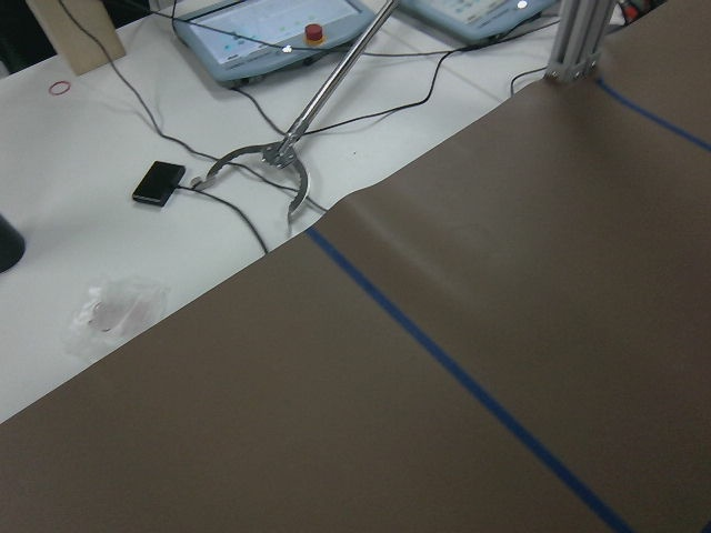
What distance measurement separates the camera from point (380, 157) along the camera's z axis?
0.717 m

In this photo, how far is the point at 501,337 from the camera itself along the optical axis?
0.442 meters

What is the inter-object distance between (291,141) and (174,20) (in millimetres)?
355

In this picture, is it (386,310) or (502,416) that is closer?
(502,416)

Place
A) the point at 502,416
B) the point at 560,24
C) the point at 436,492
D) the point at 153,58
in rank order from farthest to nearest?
1. the point at 153,58
2. the point at 560,24
3. the point at 502,416
4. the point at 436,492

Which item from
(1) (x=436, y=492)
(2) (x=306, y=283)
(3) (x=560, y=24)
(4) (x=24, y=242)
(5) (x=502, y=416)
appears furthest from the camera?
(4) (x=24, y=242)

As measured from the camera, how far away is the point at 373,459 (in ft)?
1.284

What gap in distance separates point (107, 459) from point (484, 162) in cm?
45.3

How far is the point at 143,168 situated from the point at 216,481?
1.622 feet

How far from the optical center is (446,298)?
466 mm

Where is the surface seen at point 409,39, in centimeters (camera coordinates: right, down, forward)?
(9.0, -38.7, 86.9)

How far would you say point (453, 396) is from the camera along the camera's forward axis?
415 mm

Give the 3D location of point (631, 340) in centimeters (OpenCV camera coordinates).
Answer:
(23.3, 6.0, 43.4)

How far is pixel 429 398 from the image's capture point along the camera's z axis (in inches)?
16.37

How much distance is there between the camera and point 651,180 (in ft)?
1.745

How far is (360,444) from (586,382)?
188 millimetres

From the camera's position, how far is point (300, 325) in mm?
458

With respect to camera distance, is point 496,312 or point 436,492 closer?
point 436,492

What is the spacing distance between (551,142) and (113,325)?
530 mm

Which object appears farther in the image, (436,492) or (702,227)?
(702,227)

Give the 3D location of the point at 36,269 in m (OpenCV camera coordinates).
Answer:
(-0.394, 0.001, 0.635)

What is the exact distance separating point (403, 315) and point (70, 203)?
1.658ft

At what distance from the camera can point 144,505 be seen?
382 millimetres
